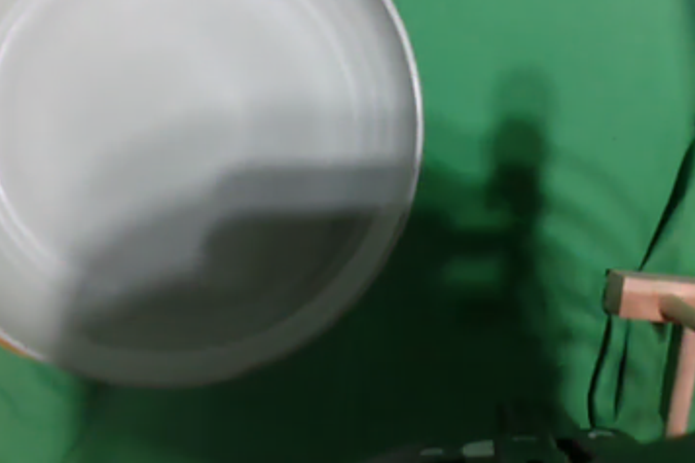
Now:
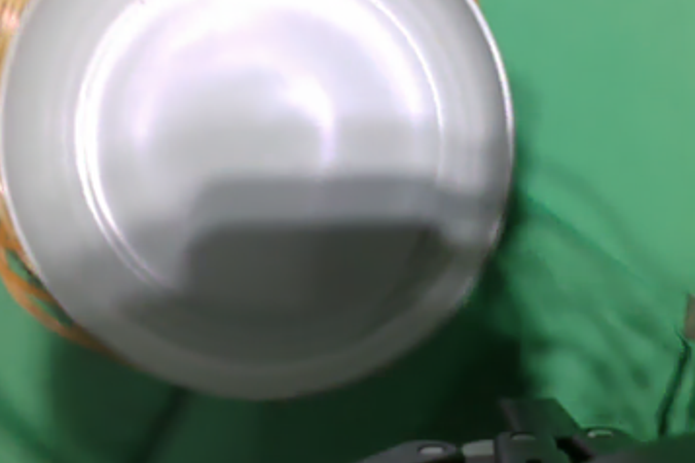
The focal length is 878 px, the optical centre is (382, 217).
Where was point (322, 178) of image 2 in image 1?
[233, 163]
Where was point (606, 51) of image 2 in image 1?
[520, 28]
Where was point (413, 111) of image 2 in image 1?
[324, 94]
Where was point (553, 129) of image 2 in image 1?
[469, 108]
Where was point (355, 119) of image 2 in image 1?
[265, 104]
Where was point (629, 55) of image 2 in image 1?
[544, 31]
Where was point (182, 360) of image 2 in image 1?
[91, 354]
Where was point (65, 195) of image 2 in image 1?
out of view
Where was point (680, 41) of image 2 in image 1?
[594, 16]
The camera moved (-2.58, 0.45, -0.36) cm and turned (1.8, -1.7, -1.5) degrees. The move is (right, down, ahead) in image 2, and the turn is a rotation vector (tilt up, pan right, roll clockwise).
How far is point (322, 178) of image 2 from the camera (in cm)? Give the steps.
Match in image 1: (233, 163)
Lens distortion: small
With the camera's turn undone = (233, 163) rotated by (-1.8, 1.7, 1.5) degrees = (261, 187)
Disparity in x = 261 − 322 = -61 px
Pixels from centre = 261 − 382 = -121 px
Depth = (focal length × move right − pixels from centre × move ahead) / disparity = (878 × (-2.58) − (-121) × (-0.36)) / (-61) = (-2265.24 − 43.56) / (-61) = -2308.8 / (-61) = 37.8 cm
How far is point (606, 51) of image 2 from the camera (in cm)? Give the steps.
Match in image 1: (520, 28)
Lens distortion: small
With the camera's turn undone = (520, 28) rotated by (-1.8, 1.7, 1.5) degrees = (550, 60)
Disparity in x = 550 − 606 = -56 px
Pixels from centre = 550 − 382 = 168 px
Depth = (focal length × move right − pixels from centre × move ahead) / disparity = (878 × (-2.58) − 168 × (-0.36)) / (-56) = (-2265.24 − (-60.48)) / (-56) = -2204.76 / (-56) = 39.4 cm
